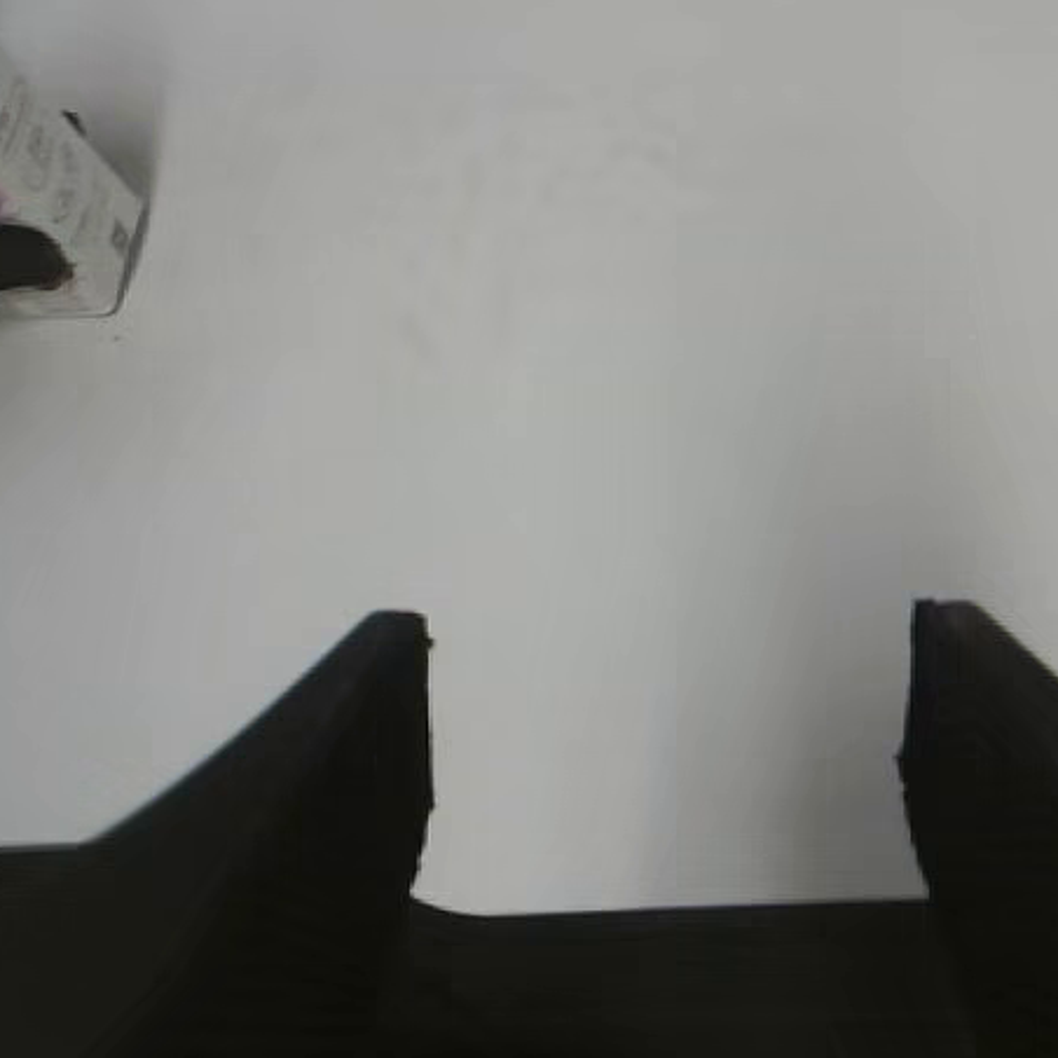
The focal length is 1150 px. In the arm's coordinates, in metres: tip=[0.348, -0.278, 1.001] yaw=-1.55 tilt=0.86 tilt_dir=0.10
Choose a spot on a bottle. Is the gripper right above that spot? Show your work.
Bottle: at (8, 162)
Spot straight below the gripper: (732, 873)
Gap right in the picture ≈ -0.220 m
Gap up in the picture ≈ 0.213 m
Picture right, in the arm's axes = (cos(yaw), sin(yaw)) = (cos(-1.55), sin(-1.55)) = (0.021, -1.000)
Picture up, in the arm's axes = (-sin(yaw), cos(yaw)) = (1.000, 0.021)
Move = gap right · picture right + gap up · picture up = -0.220 · (0.021, -1.000) + 0.213 · (1.000, 0.021) = (0.208, 0.224) m
Goal = tip + move = (0.348, -0.278) + (0.208, 0.224) = (0.556, -0.054) m
Distance to move = √(0.208² + 0.224²) = 0.306 m
Lined up (within 0.02 m)? 0.306 ≥ 0.02, so no
